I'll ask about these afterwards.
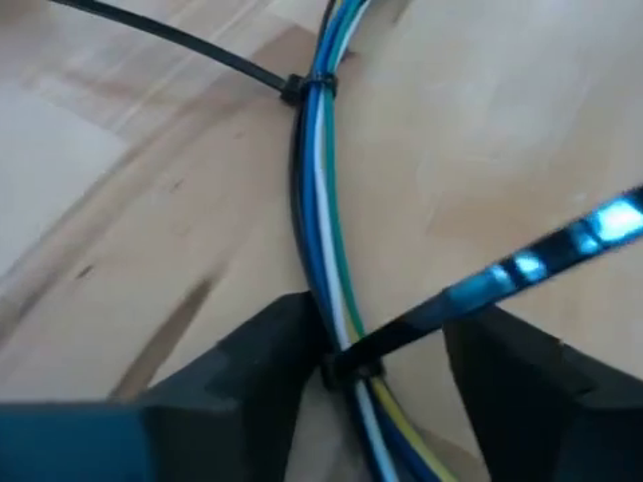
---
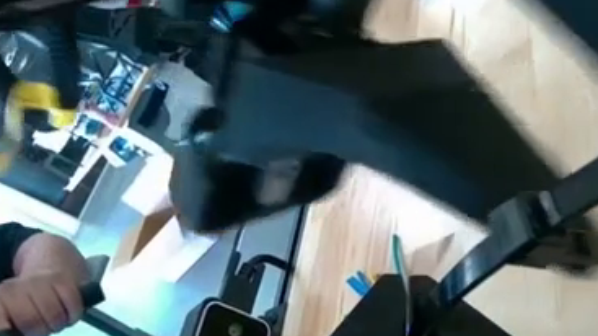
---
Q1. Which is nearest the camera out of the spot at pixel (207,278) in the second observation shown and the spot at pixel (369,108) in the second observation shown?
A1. The spot at pixel (369,108) in the second observation shown

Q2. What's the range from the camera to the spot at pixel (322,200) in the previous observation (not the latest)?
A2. ~10.2 cm

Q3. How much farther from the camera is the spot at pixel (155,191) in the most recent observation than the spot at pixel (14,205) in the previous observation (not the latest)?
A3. 281.6 cm

